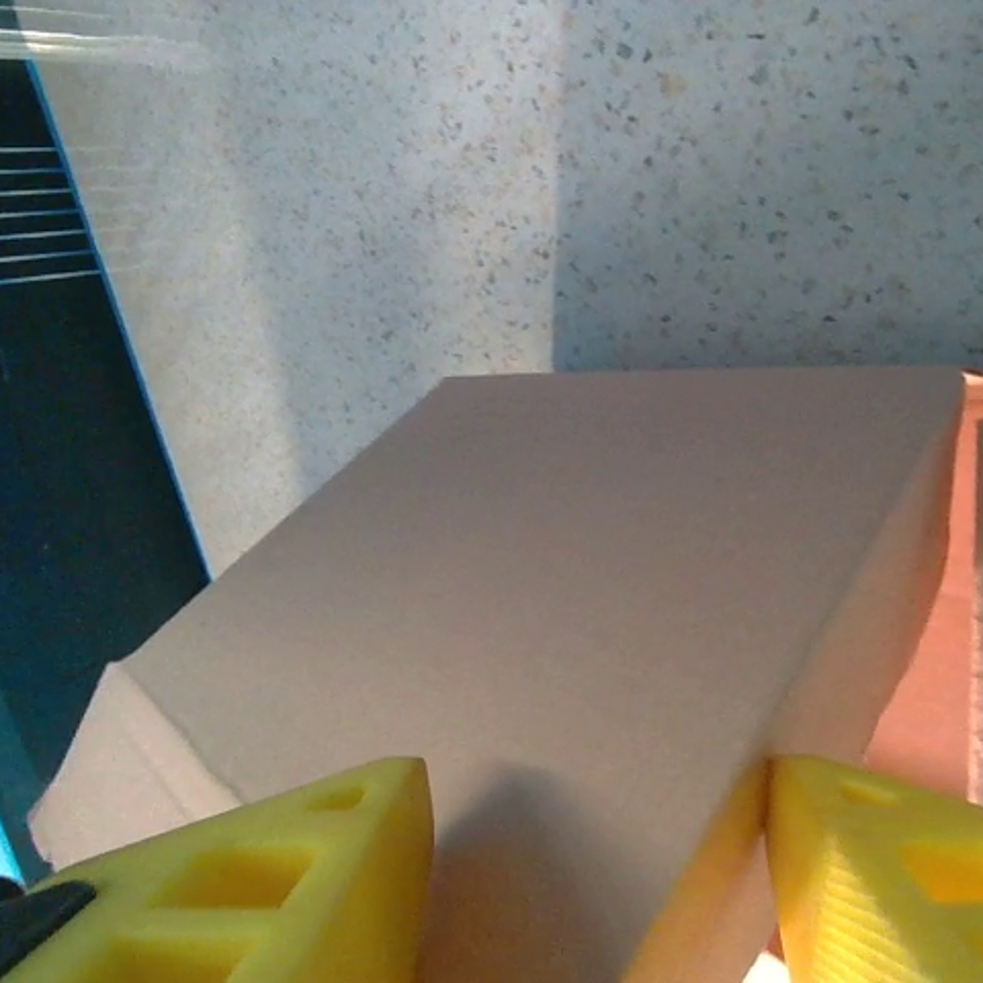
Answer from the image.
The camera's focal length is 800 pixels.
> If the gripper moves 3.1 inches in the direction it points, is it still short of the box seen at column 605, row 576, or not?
No
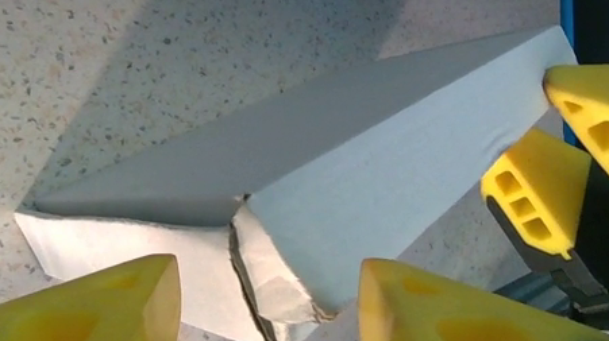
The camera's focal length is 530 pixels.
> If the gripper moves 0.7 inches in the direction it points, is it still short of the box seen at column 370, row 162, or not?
Yes
